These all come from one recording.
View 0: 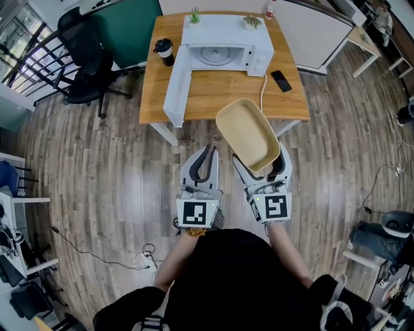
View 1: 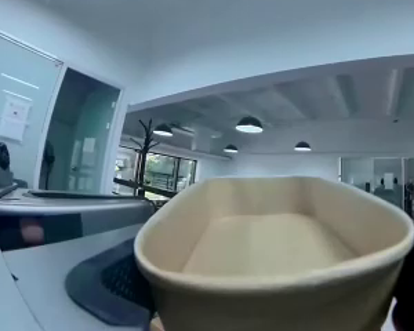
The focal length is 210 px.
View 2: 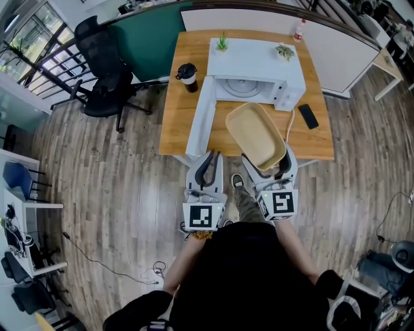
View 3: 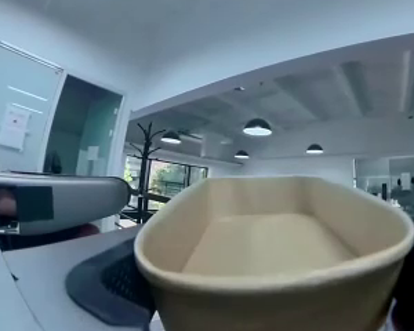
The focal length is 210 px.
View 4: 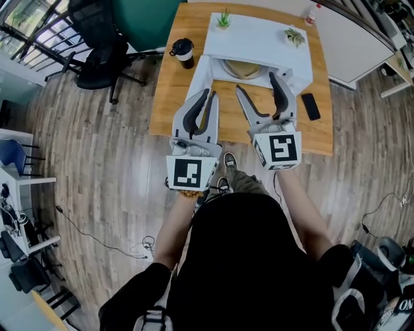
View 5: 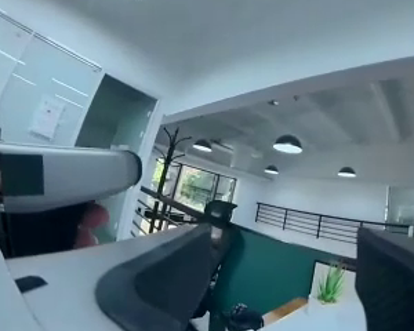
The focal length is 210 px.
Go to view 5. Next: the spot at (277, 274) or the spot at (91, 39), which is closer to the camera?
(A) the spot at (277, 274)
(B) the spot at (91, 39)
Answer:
(A) the spot at (277, 274)
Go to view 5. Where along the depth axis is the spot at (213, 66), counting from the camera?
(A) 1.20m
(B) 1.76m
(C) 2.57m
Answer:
(C) 2.57m
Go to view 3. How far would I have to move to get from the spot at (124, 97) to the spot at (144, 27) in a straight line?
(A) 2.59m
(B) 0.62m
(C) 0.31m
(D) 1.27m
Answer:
(D) 1.27m
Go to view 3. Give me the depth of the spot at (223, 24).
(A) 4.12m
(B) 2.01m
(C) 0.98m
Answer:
(B) 2.01m
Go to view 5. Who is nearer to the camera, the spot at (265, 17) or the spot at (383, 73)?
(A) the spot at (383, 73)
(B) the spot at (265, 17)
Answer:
(A) the spot at (383, 73)
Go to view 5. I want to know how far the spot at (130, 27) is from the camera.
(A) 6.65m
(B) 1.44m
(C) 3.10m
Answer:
(C) 3.10m
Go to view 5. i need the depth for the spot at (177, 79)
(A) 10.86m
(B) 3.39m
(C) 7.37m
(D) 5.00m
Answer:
(B) 3.39m
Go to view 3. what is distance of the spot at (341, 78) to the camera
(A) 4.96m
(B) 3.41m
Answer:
(B) 3.41m
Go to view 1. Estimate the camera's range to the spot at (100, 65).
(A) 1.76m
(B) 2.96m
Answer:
(B) 2.96m
